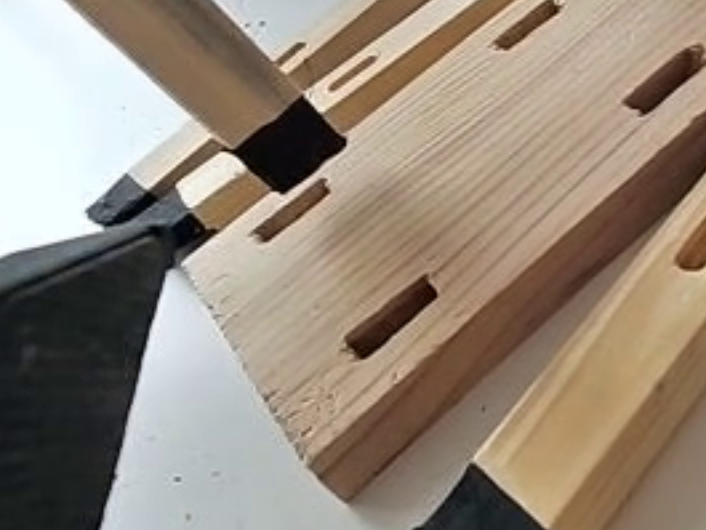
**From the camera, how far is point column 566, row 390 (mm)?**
223

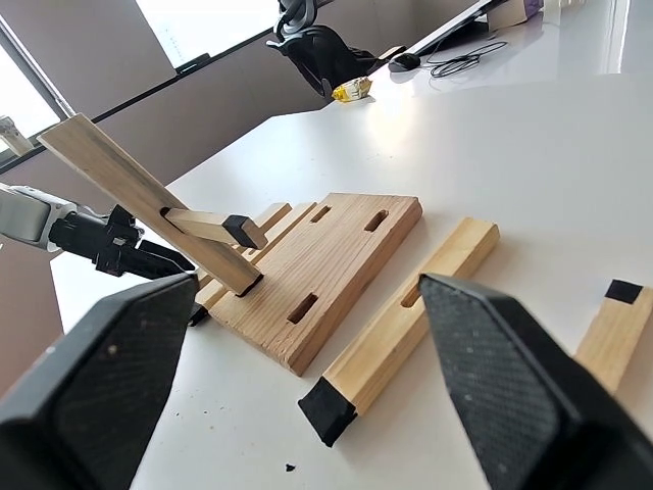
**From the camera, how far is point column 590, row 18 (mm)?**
594

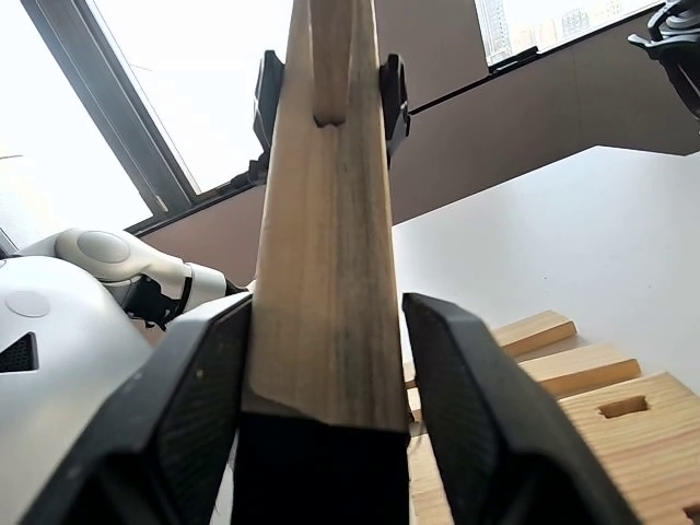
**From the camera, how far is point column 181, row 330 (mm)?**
71

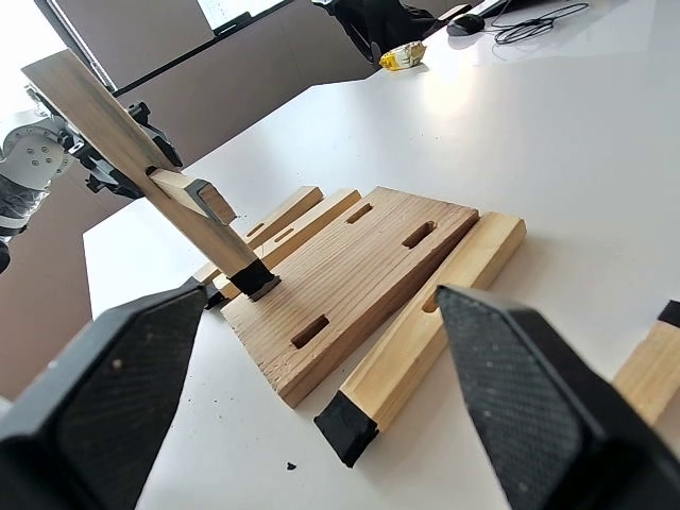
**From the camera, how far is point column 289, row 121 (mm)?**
778

